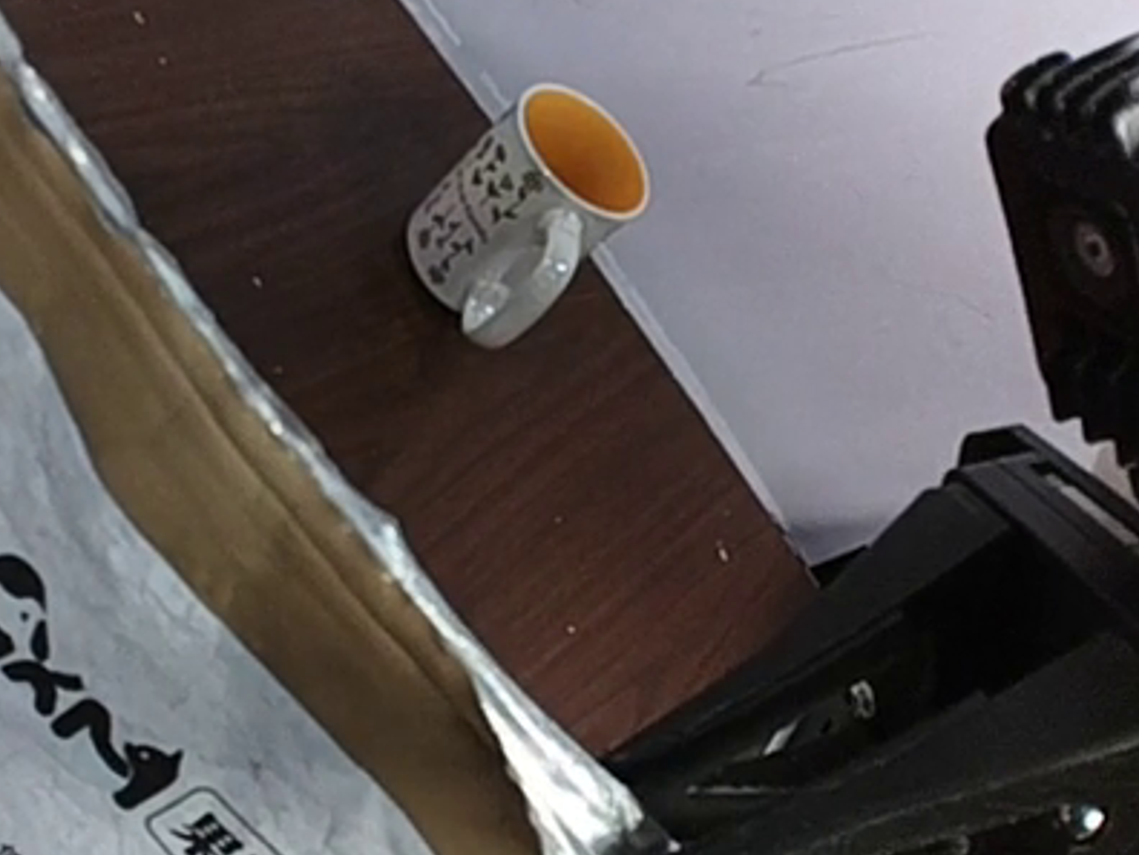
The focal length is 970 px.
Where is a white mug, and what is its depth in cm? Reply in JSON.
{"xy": [527, 237], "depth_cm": 48.9}
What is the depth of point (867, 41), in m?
0.557
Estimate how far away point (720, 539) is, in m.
0.622
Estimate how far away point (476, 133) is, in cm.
65.0
